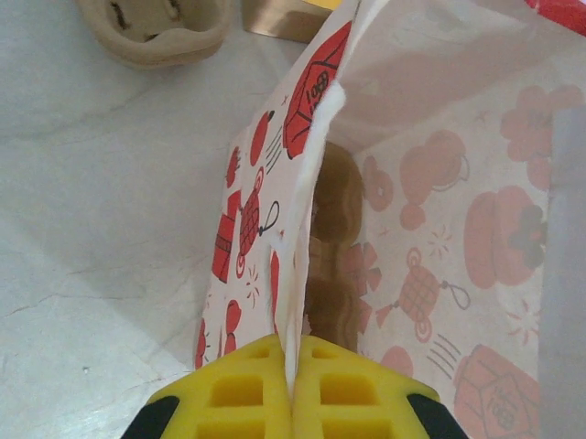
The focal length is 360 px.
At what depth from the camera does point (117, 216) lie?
28.2 centimetres

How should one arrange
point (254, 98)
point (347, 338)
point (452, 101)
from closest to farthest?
1. point (452, 101)
2. point (347, 338)
3. point (254, 98)

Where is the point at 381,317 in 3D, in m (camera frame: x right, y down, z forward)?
(0.069, 0.072, 0.266)

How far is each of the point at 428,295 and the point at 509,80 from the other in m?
0.135

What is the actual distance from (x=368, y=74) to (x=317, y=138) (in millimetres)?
159

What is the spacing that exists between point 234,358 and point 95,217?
243mm

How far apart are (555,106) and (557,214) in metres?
0.054

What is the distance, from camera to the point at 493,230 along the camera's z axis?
205mm

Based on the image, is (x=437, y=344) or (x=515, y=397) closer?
(x=515, y=397)

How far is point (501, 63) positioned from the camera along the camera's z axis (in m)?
0.188

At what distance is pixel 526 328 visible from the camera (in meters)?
0.186

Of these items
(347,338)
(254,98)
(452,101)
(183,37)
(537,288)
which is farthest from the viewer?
(254,98)

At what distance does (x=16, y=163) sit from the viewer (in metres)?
0.256

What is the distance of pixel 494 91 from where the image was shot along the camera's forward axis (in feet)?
0.659

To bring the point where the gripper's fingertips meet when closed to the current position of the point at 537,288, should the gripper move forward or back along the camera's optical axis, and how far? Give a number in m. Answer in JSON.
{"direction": "forward", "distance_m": 0.092}

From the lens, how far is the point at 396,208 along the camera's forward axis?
0.271 m

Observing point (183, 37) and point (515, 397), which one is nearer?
point (515, 397)

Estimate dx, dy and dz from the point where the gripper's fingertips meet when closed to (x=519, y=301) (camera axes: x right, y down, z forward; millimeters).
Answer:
(123, 8, 98)

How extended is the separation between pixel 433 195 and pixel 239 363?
0.674 feet

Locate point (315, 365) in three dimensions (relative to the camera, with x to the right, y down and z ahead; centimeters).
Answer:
(0.6, 3.0, 7.3)

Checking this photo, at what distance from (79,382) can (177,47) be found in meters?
0.255

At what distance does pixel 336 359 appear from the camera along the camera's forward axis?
76mm

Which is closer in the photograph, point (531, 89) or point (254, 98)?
point (531, 89)

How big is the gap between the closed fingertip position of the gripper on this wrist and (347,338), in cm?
20.7

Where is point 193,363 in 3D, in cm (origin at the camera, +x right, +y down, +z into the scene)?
(-7.8, 11.9, 29.8)

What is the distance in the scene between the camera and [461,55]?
18.9cm

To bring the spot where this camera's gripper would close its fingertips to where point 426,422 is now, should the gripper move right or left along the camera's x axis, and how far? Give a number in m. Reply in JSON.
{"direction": "right", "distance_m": 0.021}
